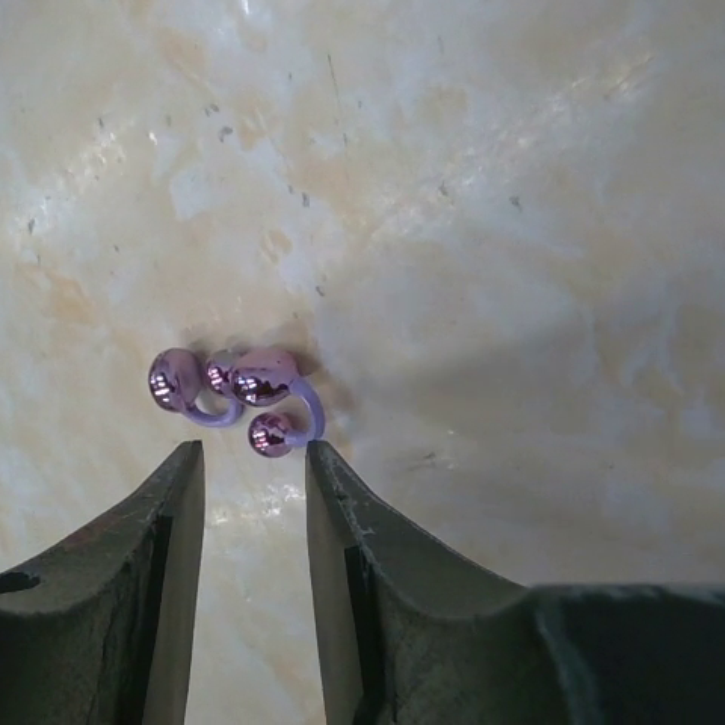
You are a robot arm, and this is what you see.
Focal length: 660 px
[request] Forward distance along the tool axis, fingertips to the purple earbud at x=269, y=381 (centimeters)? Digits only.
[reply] 2.3
